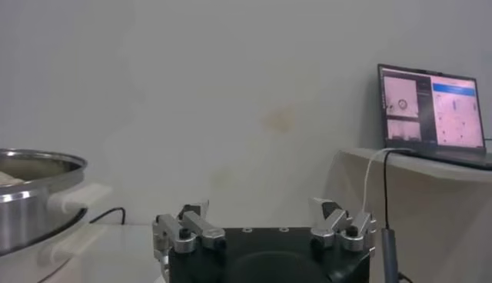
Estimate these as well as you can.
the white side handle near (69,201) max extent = 9.0 cm
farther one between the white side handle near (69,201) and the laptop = the laptop
